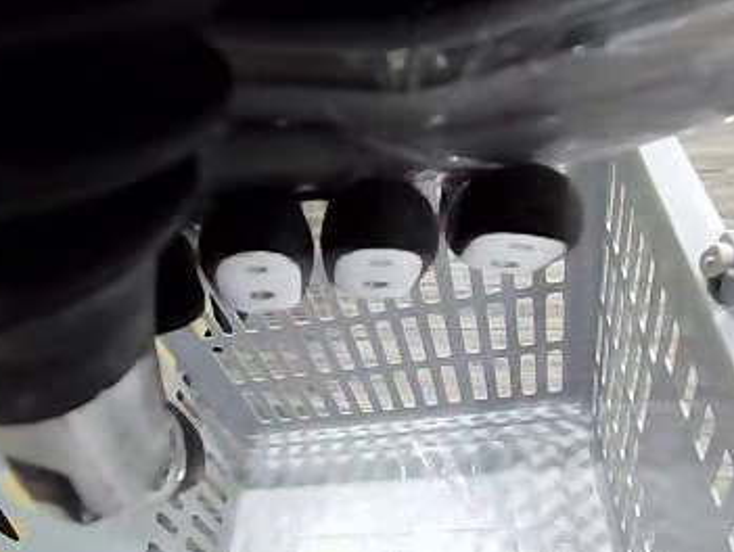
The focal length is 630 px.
Q: Who's farther from the camera here, the surface at <519, 544> or the surface at <574, 19>?
1: the surface at <574, 19>
2: the surface at <519, 544>
A: 2
Q: Tell me how far into the scene the surface at <452, 442> sits, measured from the camera.
1: 333cm
2: 39cm
3: 80cm
4: 163cm
A: 2
Q: Taking 20cm as the threshold, is the surface at <712, 99> beyond it from the camera?
1: No
2: Yes
A: 1
Q: Depth estimate for the surface at <312, 465>, please.
1: 39cm
2: 168cm
3: 81cm
4: 348cm
A: 1
Q: The surface at <262, 103> — depth?
1: 8cm
2: 5cm
A: 1
